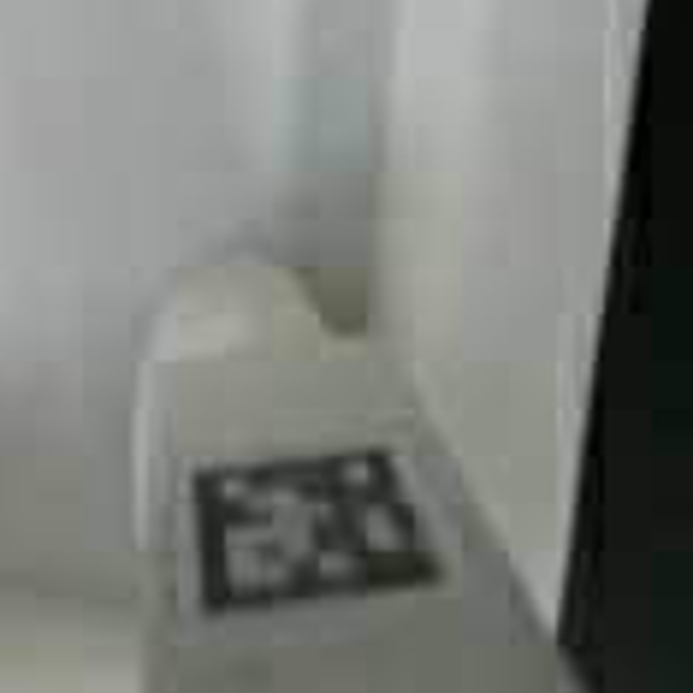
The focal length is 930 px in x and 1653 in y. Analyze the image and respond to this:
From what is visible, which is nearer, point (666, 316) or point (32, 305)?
point (32, 305)

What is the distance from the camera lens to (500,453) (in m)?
0.134

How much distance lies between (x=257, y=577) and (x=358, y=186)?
7.6cm

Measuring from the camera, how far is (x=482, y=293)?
0.427 ft

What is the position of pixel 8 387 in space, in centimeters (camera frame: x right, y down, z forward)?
(-5.2, 0.4, 14.0)

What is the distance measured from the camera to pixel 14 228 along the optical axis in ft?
0.452

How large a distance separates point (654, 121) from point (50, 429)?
0.105 m

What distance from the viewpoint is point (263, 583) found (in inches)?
3.06

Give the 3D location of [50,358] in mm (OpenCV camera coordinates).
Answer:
(-46, 1, 141)

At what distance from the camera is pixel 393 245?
0.464 ft

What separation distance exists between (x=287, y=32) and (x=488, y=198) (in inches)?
1.43

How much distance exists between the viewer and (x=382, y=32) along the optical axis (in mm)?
148

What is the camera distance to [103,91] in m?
0.139

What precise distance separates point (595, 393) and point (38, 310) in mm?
95

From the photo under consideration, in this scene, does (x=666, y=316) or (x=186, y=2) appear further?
(x=666, y=316)

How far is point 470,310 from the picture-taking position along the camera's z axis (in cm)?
13.0

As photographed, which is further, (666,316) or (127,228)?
(666,316)

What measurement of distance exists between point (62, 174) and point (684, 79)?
0.104 meters

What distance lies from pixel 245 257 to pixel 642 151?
7.0 centimetres

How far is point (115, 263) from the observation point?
0.466ft

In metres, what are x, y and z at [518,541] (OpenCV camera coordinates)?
(0.025, 0.016, 0.136)
